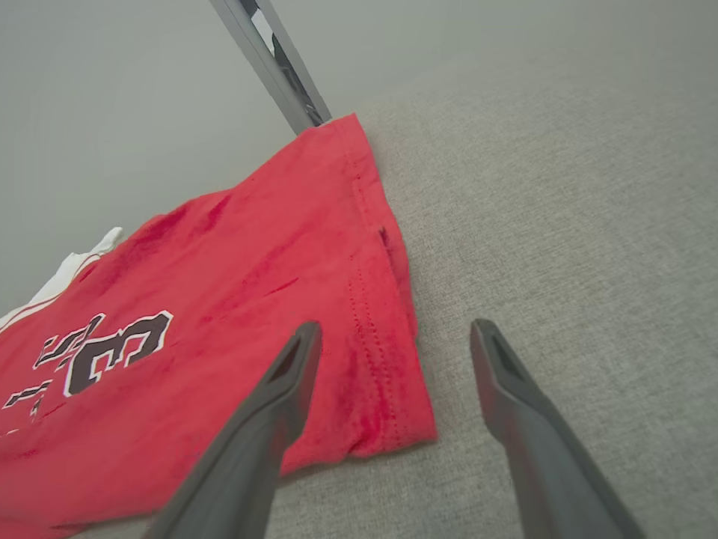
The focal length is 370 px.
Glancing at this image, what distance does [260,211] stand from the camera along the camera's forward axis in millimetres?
240

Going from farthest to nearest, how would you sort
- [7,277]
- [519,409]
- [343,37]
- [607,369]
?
[7,277] → [343,37] → [607,369] → [519,409]

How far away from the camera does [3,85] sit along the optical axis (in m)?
0.551

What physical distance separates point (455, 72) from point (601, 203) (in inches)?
8.17

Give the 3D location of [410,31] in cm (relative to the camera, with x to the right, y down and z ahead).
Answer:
(7.8, -35.1, 56.3)

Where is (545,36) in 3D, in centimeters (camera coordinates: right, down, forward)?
(13.1, -16.4, 25.8)

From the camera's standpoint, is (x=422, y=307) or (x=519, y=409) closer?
(x=519, y=409)

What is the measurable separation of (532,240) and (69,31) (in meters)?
0.669

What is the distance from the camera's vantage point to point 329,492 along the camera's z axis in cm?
10.6

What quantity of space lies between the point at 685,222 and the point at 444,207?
91mm

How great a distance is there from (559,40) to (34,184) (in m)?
0.763

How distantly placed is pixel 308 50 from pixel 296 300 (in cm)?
53.4

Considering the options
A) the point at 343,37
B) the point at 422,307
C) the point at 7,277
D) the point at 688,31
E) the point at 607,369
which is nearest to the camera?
the point at 607,369

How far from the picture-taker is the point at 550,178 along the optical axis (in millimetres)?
150

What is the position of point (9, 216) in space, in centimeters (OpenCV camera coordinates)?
(-58.5, -8.7, 65.8)

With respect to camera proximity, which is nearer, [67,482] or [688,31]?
[67,482]

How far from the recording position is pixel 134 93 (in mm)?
581

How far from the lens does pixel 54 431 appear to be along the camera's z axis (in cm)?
18.1

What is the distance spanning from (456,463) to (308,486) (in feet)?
0.154

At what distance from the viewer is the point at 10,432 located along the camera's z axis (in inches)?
7.76

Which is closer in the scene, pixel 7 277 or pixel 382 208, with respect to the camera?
pixel 382 208

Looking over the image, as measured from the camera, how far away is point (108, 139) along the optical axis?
2.009 ft

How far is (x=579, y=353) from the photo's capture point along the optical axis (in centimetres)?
9.9
